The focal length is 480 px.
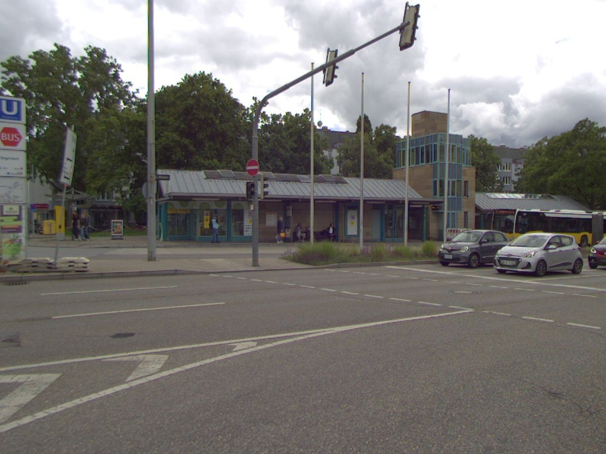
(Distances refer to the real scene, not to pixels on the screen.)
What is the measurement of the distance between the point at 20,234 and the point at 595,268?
2034 centimetres

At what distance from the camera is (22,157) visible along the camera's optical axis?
14210mm

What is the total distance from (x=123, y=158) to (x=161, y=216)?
23.2 meters

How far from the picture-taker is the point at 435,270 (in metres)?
16.0

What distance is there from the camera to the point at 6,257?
1403 centimetres

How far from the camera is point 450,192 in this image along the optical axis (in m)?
41.4

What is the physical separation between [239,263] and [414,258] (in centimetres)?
816

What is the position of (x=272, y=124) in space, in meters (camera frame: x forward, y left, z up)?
(55.29, 3.50, 11.46)

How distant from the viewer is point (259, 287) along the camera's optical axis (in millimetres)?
10840

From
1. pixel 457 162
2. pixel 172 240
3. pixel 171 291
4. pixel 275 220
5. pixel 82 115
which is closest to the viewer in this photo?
pixel 171 291

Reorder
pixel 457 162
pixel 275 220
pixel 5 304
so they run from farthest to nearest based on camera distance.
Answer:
pixel 457 162 → pixel 275 220 → pixel 5 304

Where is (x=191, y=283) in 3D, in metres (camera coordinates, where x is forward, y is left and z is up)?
(11.22, 2.60, -1.28)

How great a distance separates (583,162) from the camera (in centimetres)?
5040

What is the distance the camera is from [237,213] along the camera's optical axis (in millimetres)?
31620

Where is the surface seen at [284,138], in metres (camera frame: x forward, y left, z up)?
(56.56, 2.18, 10.09)

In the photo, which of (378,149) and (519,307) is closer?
(519,307)

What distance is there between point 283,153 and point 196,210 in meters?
23.4

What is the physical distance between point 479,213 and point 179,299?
39.9 m

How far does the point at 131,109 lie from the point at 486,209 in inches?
1476

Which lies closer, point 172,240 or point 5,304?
point 5,304

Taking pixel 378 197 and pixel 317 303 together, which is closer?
pixel 317 303

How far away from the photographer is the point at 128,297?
29.7ft

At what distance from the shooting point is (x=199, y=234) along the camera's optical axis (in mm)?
30204
